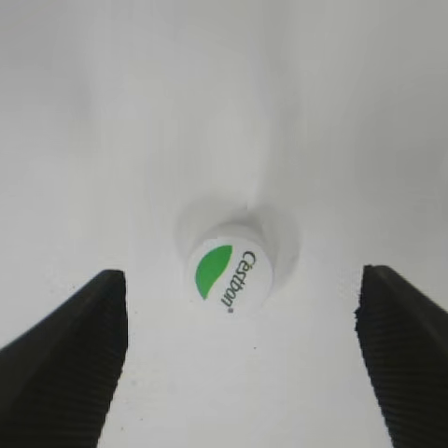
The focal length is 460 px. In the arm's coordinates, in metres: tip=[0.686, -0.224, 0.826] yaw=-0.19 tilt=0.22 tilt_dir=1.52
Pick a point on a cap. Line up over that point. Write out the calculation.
Cap: at (230, 273)
Going straight down, the gripper lands at: (246, 265)
Gap right in the image ≈ -0.005 m
Gap up in the image ≈ -0.003 m
Image right, in the arm's axes = (cos(yaw), sin(yaw)) = (cos(-0.19), sin(-0.19)) = (0.982, -0.189)
Image up, in the arm's axes = (-sin(yaw), cos(yaw)) = (0.189, 0.982)
Move = gap right × image right + gap up × image up = -0.005 × (0.982, -0.189) + (-0.003) × (0.189, 0.982) = (-0.005, -0.002) m
Target = tip + move = (0.686, -0.224) + (-0.005, -0.002) = (0.681, -0.226) m
Length of the move = √((-0.005)² + (-0.002)²) = 0.005 m
Lined up already (within 0.02 m)? 0.005 < 0.02, so yes
